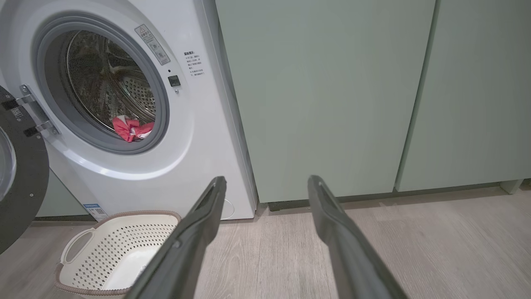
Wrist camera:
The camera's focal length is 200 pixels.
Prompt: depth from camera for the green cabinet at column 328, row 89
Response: about 46.8 cm

